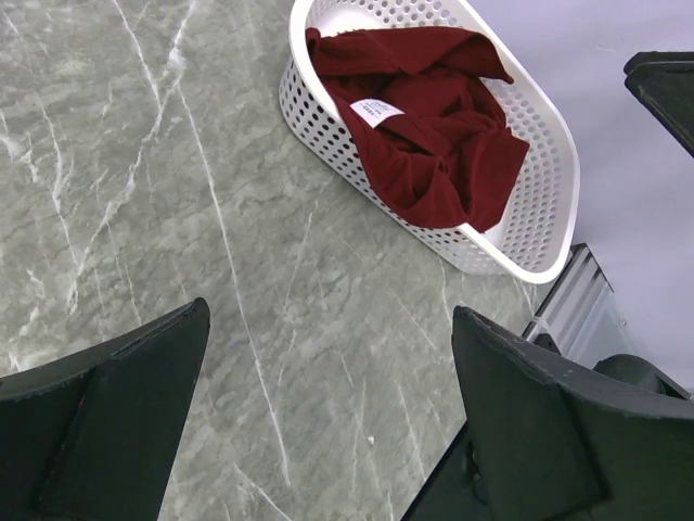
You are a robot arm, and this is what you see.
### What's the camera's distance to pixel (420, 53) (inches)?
Maybe 16.2 inches.

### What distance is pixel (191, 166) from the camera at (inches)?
Close to 13.2 inches.

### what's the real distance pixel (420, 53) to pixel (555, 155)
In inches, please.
Close to 8.6 inches.

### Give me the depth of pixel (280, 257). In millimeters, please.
It's roughly 362 millimeters from the lens.

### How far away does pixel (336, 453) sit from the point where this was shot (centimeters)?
Depth: 35.4 centimeters.

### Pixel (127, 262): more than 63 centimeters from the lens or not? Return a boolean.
false

